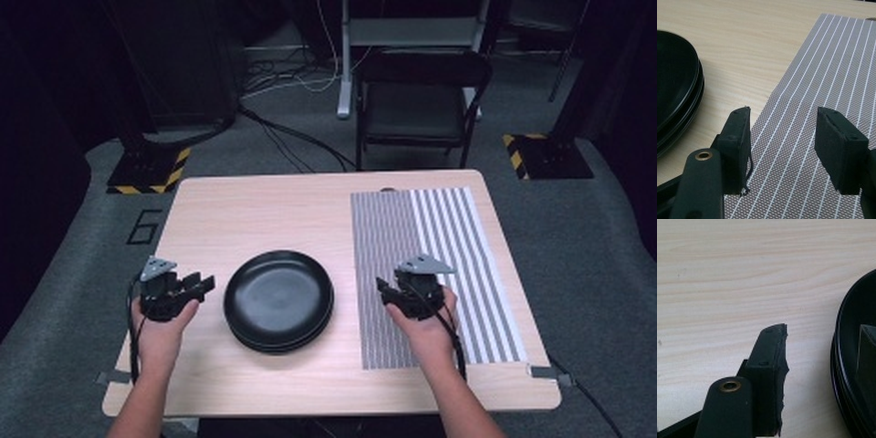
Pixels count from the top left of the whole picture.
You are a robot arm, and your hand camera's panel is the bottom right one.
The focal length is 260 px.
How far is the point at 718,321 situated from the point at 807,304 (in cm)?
8.5

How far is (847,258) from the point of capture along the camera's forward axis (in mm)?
298

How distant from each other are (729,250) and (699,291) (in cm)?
6.9

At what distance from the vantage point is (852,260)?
0.970 ft

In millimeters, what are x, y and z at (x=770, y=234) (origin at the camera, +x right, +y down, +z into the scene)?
(5, -115, 315)

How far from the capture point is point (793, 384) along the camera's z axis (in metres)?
0.196

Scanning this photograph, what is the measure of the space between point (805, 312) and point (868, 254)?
0.135 meters

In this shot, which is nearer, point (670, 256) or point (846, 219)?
point (670, 256)

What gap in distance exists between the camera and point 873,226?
0.349 metres

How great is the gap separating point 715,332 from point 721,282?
60 millimetres

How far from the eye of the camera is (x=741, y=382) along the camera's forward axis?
0.244 ft

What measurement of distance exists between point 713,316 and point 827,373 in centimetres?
11.0

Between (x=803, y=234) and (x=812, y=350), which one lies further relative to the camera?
(x=803, y=234)

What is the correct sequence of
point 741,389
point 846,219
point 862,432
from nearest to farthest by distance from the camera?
point 741,389
point 862,432
point 846,219

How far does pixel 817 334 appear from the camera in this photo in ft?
0.741

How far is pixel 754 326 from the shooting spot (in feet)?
0.748

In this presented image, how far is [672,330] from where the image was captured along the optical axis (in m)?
0.222

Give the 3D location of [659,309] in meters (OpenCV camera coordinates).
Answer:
(-0.091, -0.016, 0.235)

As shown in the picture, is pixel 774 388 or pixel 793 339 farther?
pixel 793 339

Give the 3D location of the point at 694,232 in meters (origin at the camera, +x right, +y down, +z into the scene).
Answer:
(-0.081, -0.110, 0.307)

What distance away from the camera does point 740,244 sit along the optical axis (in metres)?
0.300

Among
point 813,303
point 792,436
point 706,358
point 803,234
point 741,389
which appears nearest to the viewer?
point 741,389

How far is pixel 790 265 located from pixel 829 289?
0.177ft
